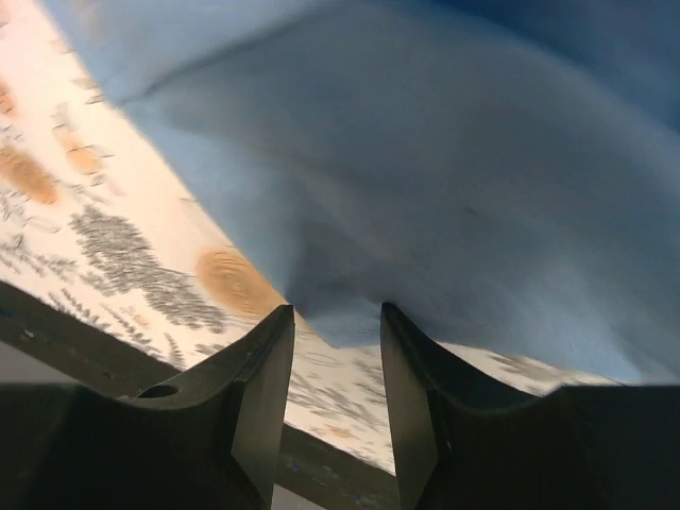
**Tell me the distance from the camera to the blue cloth seen at column 425, row 160. (Unit: cm) Just the number.**
11.0

**Quick check: how far is the point at column 526, row 207 from the blue cloth seen at column 425, row 160 (cm)? Just the number.**
2.9

**From the point at column 315, row 254, how far is the point at column 403, row 154 (cm)? Just the number.**
5.1

**How far into the scene is the point at column 403, row 154, counting from the camera (cm)? Just the number.**
11.1

